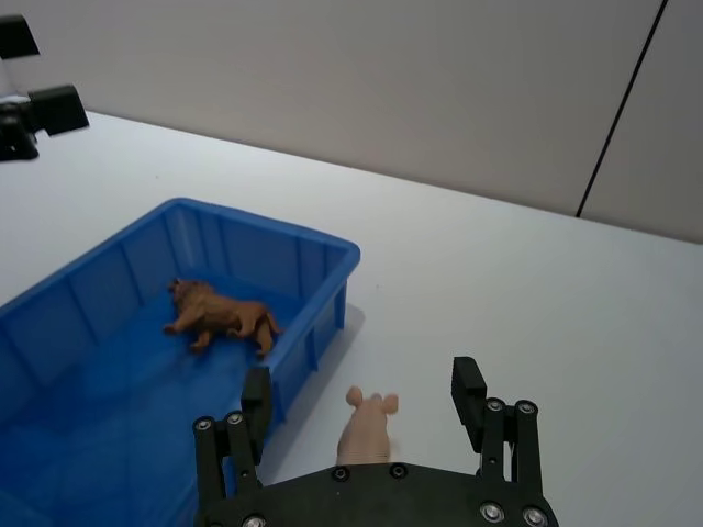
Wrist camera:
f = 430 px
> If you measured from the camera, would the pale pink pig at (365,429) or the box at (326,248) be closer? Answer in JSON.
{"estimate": "pale pink pig"}
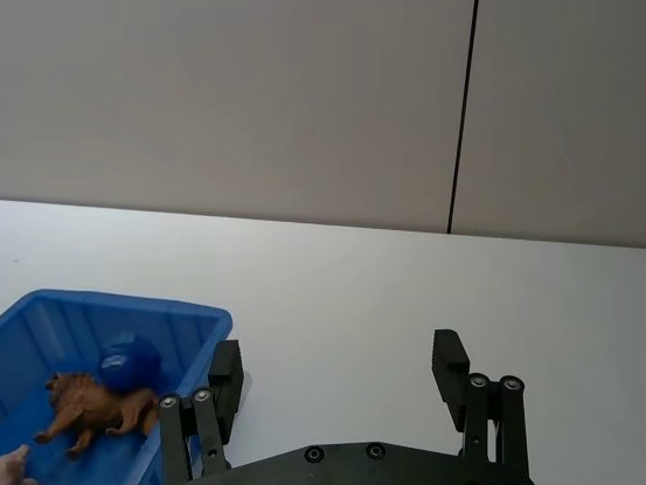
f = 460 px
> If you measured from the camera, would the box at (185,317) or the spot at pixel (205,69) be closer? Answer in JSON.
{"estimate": "box at (185,317)"}
